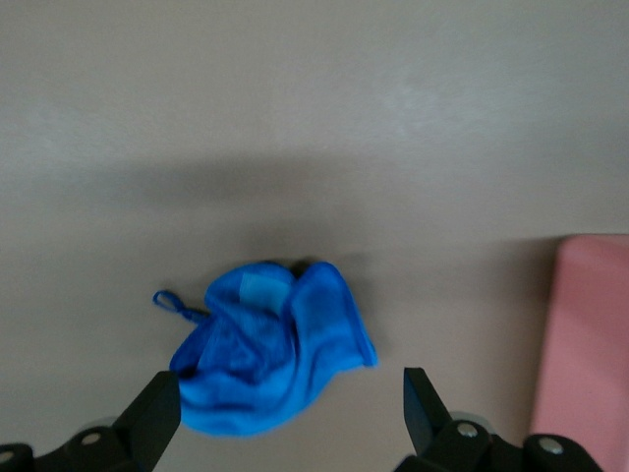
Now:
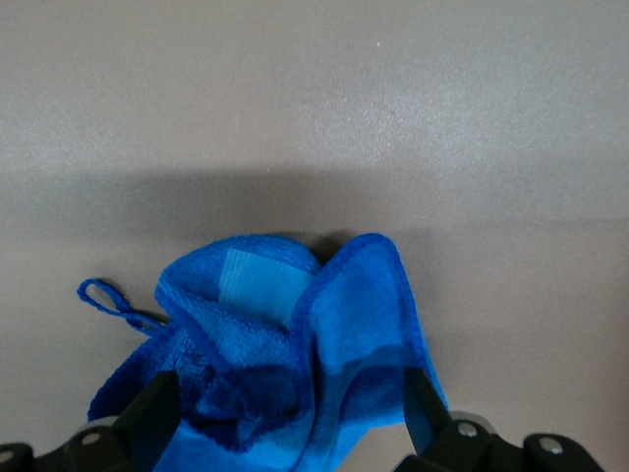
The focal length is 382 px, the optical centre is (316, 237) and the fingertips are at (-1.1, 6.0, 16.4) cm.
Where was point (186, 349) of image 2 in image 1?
[221, 330]
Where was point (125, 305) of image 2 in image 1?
[180, 305]
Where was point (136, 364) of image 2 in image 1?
[192, 341]
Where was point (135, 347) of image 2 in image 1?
[190, 331]
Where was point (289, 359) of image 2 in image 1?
[280, 333]
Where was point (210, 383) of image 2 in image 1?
[236, 349]
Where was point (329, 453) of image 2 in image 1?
[307, 386]
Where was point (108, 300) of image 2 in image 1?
[170, 303]
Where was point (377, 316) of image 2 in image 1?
[331, 307]
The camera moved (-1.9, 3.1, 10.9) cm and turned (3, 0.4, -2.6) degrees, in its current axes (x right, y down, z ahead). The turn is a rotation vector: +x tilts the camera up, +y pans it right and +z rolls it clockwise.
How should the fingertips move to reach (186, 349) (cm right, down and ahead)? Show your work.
In image 1: (221, 330)
Lens distortion: small
Corrected for the turn = (221, 330) rotated by (-3, -0.4, 2.6) degrees = (212, 347)
Shift in x = 212 - 186 = 26 px
Pixels from centre = 212 - 316 = -104 px
Depth = (focal length · move right - pixels from centre · move ahead) / shift = (382 · (-1.9) - (-104) · 10.9) / 26 = (-725.8 - (-1133.6)) / 26 = 407.8 / 26 = 15.7 cm
Right of the camera = (x - centre x) · depth / focal length = (186 - 316) · 15.7 / 382 = -5.3 cm
Down from the camera = (y - centre y) · depth / focal length = (349 - 237) · 15.7 / 382 = 4.6 cm
Offset = (right, down, depth) - fingertips = (-5.3, 4.6, 15.7) - (-1.1, 6.0, 16.4) = (-4.2, -1.4, -0.7) cm
Between the fingers? maybe
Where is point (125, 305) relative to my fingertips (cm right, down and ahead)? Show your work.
In image 1: (180, 305)
Lens distortion: small
Corrected for the turn = (180, 305) rotated by (-3, -0.4, 2.6) degrees = (172, 320)
Shift in x = 172 - 125 = 47 px
Pixels from centre = 172 - 316 = -144 px
Depth = (focal length · move right - pixels from centre · move ahead) / shift = (382 · (-1.9) - (-144) · 10.9) / 47 = (-725.8 - (-1569.6)) / 47 = 843.8 / 47 = 18.0 cm
Right of the camera = (x - centre x) · depth / focal length = (125 - 316) · 18.0 / 382 = -9.0 cm
Down from the camera = (y - centre y) · depth / focal length = (305 - 237) · 18.0 / 382 = 3.2 cm
Offset = (right, down, depth) - fingertips = (-9.0, 3.2, 18.0) - (-1.1, 6.0, 16.4) = (-7.9, -2.8, 1.6) cm
Between the fingers? no
